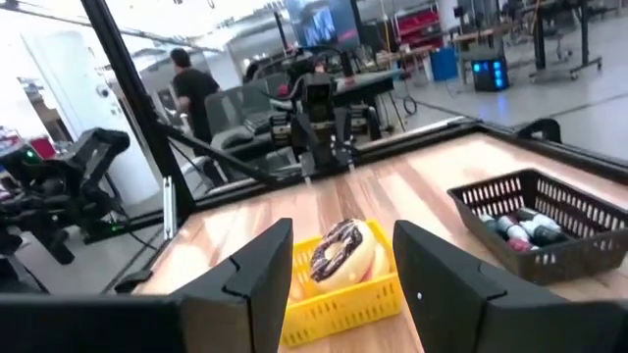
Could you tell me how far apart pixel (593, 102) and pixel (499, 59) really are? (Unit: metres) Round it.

1.33 m.

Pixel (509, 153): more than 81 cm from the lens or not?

No.

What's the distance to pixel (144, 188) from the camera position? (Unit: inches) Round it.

152 in.

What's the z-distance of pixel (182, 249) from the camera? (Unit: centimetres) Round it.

62 cm.

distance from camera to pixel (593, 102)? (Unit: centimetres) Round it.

301 cm.

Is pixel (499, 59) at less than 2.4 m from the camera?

No.

